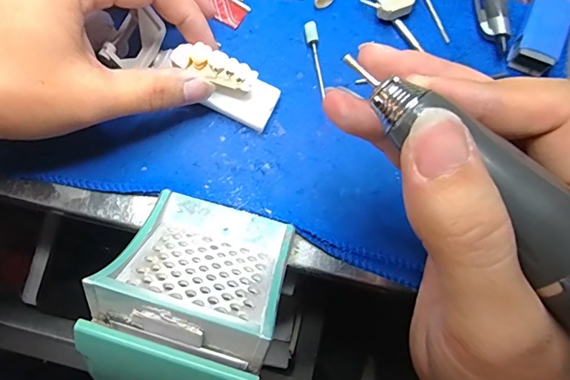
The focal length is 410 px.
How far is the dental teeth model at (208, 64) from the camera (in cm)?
22.1
